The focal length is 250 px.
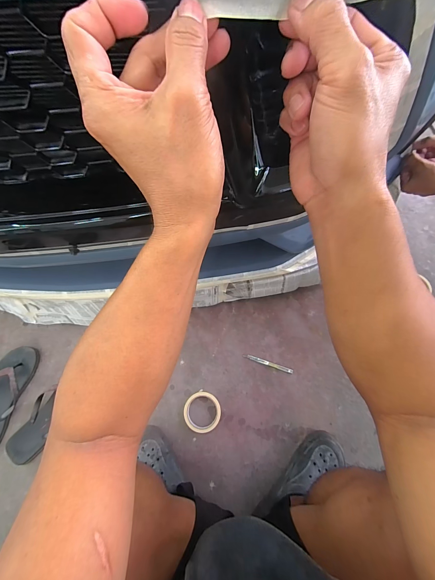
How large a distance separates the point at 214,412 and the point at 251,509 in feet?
0.74

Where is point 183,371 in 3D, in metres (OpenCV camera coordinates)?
(-0.097, 0.231, 0.706)

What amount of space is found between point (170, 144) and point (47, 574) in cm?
25.8

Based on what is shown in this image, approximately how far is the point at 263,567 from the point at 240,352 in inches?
18.81

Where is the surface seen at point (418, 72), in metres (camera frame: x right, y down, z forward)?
(0.185, -0.201, 0.231)

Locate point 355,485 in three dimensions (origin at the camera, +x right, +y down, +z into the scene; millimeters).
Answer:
(191, 270, 345)

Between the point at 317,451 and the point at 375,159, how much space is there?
2.150 ft

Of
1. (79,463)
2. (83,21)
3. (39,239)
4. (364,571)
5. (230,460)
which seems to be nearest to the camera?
(83,21)

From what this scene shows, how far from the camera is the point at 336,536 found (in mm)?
327

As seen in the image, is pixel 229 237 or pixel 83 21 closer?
pixel 83 21

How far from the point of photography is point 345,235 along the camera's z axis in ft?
0.61

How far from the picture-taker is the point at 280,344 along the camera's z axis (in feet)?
2.39

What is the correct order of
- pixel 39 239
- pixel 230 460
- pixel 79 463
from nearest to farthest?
pixel 79 463 → pixel 230 460 → pixel 39 239

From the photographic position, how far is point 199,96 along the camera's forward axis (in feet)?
0.44

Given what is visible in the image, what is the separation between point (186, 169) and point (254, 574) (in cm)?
37.8

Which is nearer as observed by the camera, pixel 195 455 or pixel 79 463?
pixel 79 463

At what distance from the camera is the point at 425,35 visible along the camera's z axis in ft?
0.64

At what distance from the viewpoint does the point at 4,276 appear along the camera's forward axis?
800 mm

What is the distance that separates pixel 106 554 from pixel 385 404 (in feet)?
0.81

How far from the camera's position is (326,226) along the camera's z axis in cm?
19.7

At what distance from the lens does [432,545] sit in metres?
0.17

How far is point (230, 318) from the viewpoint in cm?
75.5
